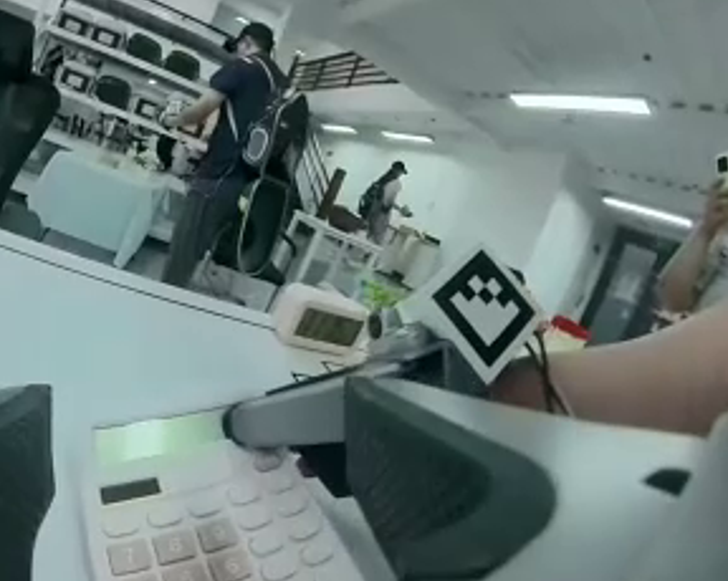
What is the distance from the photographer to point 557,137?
4.793 m

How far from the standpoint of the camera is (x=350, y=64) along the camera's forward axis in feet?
19.048

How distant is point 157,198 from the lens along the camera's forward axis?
1.982m

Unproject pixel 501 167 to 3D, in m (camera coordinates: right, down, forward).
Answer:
(1.993, -1.618, 5.439)

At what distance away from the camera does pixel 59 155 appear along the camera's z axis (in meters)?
1.506

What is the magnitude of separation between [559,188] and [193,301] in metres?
5.447

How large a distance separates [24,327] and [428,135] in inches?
247.77

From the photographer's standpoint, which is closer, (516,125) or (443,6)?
(443,6)

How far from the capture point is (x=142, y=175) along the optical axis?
1.912 m

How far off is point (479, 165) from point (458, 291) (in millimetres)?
5905

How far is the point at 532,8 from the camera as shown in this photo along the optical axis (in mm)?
2462

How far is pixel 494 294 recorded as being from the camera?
9.48 inches

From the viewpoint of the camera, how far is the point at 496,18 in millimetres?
2757

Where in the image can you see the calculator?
(218, 567)

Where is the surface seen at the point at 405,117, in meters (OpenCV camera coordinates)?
(0.749, -2.548, 5.626)

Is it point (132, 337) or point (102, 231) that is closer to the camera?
point (132, 337)

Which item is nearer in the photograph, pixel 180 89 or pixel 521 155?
pixel 180 89

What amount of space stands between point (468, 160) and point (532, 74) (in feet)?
7.319
